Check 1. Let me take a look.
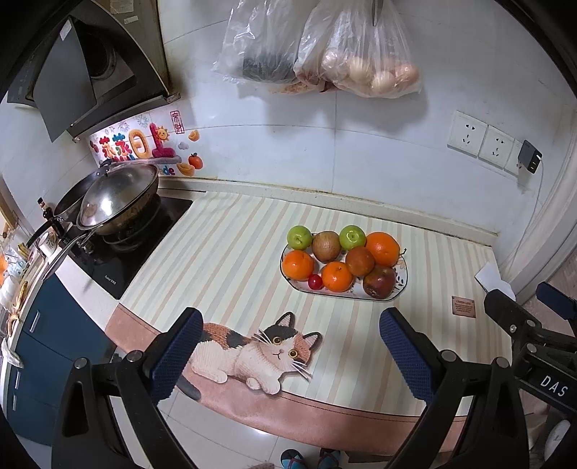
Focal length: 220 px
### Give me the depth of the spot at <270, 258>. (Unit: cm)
~51.4 centimetres

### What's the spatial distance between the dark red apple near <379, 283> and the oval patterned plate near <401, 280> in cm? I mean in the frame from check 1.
~8.3 centimetres

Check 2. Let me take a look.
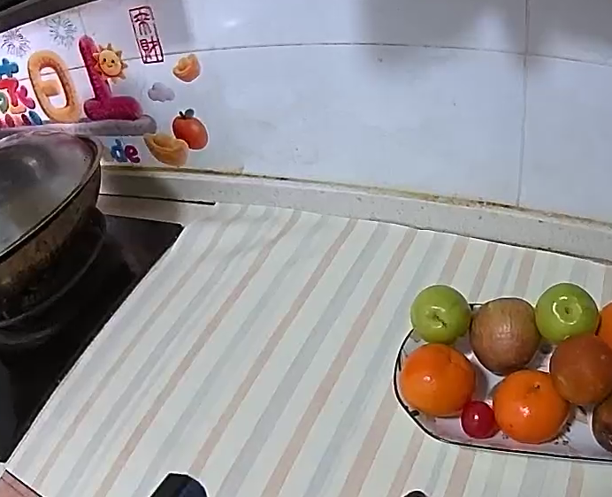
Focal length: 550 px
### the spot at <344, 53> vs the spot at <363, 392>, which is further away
the spot at <344, 53>

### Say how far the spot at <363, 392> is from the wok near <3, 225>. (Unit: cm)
~43.9 centimetres

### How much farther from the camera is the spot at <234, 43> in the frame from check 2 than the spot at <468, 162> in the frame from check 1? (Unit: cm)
24.7 centimetres

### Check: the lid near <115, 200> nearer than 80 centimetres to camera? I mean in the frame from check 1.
yes

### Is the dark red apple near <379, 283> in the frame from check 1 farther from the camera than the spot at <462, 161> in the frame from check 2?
no

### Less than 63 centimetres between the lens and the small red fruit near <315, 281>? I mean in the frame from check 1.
yes

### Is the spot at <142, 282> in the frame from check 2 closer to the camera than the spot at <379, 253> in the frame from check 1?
no

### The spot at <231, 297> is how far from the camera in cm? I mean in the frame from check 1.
~45.1 centimetres

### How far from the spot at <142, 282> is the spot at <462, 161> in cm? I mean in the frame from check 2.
~42.5 centimetres

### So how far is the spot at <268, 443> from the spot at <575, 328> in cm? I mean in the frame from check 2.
~28.6 centimetres

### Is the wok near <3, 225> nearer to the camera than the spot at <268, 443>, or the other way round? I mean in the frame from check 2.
the spot at <268, 443>

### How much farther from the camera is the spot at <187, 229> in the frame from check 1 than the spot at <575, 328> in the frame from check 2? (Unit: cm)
21.0 centimetres

